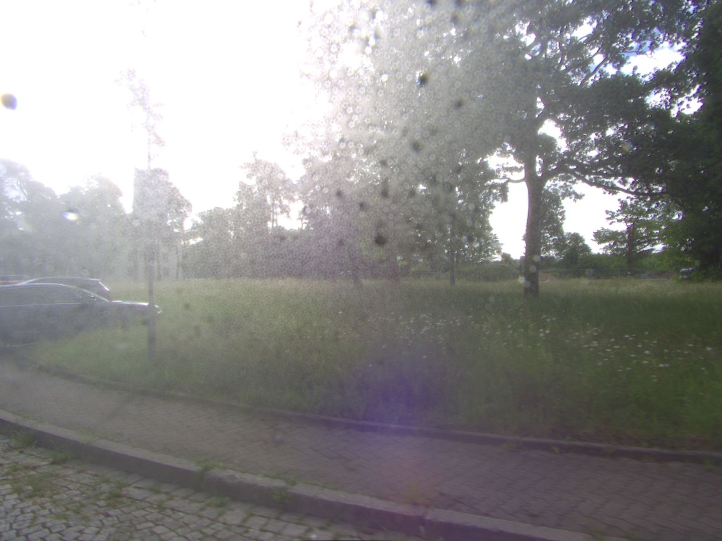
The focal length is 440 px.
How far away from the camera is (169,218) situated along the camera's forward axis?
6.58 m

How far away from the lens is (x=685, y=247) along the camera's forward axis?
38.7m

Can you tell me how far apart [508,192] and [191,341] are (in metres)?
18.5

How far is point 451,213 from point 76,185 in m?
69.8

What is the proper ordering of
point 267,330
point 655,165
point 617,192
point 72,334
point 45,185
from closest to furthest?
point 267,330 < point 72,334 < point 655,165 < point 617,192 < point 45,185

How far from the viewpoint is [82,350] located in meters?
7.36

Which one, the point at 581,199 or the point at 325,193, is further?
the point at 325,193

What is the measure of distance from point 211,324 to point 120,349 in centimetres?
150

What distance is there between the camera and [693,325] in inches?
385

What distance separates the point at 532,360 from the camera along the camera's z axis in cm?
599

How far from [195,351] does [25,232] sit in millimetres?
82578

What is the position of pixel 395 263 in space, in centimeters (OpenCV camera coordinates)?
(282, -57, 3752)

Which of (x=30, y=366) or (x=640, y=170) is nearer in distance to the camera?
(x=30, y=366)

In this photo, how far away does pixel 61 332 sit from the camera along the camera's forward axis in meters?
9.63

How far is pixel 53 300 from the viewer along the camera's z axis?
9600 millimetres

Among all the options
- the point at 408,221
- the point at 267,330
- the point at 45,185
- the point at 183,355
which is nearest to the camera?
the point at 183,355

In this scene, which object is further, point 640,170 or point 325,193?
point 325,193

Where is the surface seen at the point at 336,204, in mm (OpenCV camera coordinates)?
(-1638, -4285, 29676)

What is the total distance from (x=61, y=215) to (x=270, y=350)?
73.4 metres

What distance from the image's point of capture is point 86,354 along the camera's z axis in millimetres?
7122

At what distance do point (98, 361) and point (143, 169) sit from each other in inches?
114

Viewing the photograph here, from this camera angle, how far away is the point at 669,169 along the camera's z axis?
19597mm

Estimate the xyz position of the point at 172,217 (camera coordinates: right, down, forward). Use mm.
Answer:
(-2877, -779, 6657)
